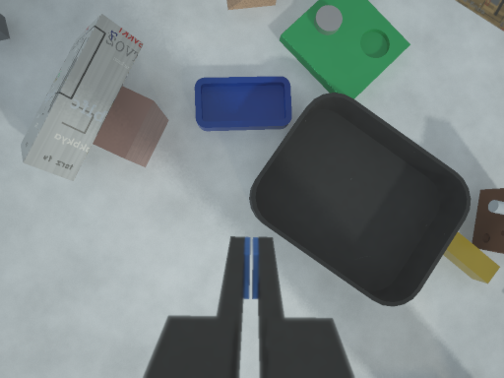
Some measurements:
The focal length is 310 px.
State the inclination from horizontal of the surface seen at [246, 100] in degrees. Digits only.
0
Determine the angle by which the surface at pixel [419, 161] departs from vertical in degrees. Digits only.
0
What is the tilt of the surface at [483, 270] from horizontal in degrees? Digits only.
0
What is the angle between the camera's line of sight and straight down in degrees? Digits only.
4
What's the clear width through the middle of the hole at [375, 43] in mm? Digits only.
32
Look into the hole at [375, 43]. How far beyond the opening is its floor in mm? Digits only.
5
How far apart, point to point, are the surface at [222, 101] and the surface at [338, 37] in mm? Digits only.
138
